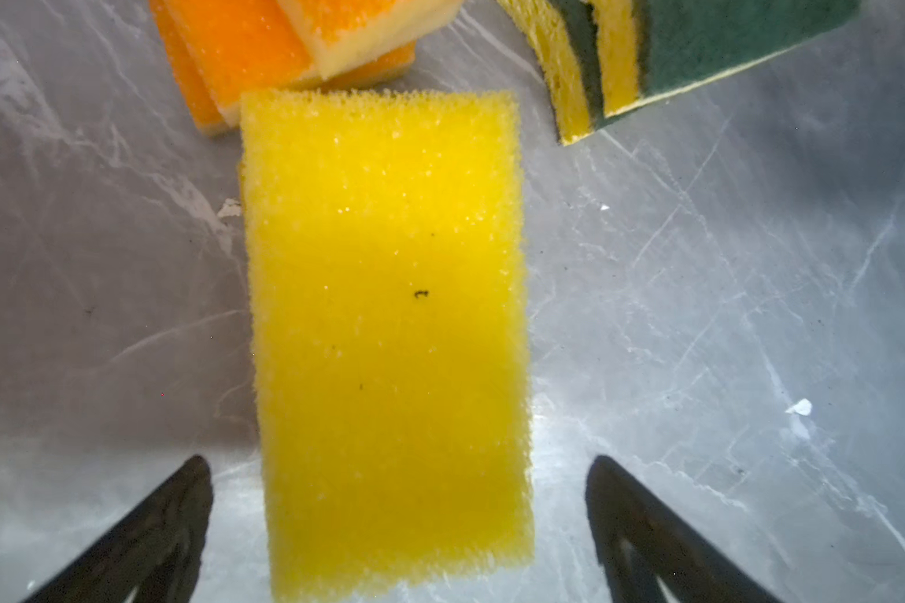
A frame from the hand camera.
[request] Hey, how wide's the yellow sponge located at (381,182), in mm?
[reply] 66 millimeters
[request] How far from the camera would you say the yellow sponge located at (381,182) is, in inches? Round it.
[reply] 4 inches
